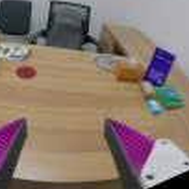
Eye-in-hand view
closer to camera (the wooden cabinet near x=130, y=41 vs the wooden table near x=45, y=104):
The wooden table.
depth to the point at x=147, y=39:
153 centimetres.
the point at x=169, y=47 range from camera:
133 centimetres.
